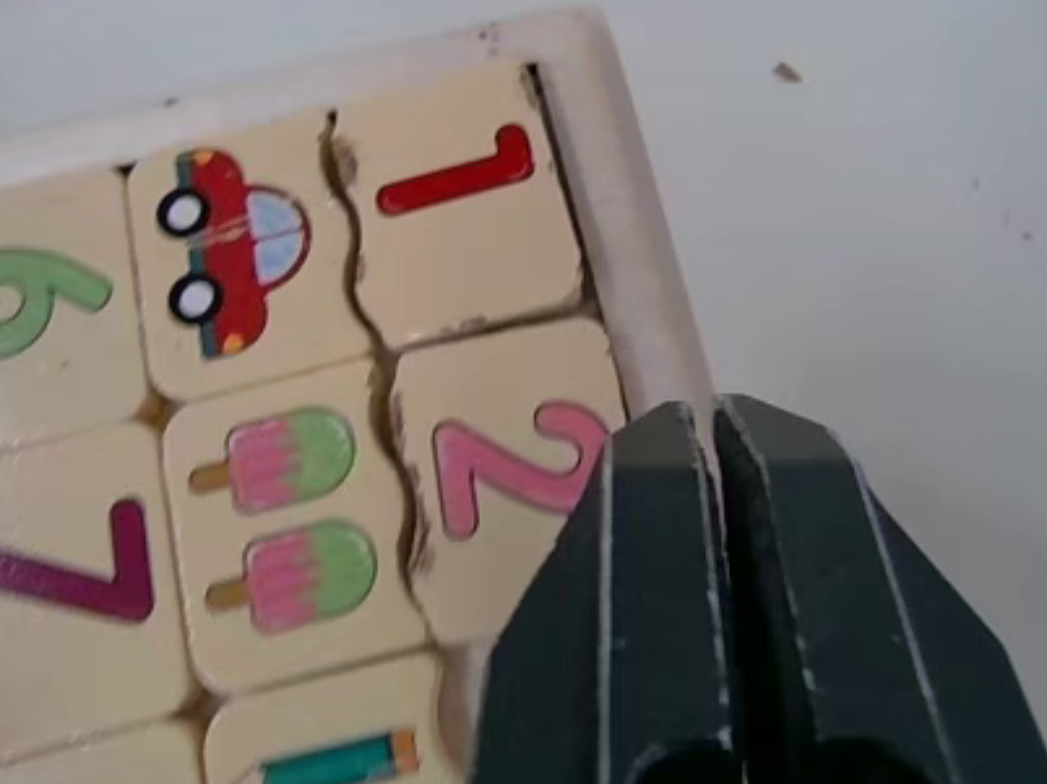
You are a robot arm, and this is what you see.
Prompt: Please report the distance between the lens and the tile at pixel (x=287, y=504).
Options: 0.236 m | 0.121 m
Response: 0.121 m

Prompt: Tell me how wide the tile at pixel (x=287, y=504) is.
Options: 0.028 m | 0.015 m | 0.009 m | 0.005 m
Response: 0.028 m

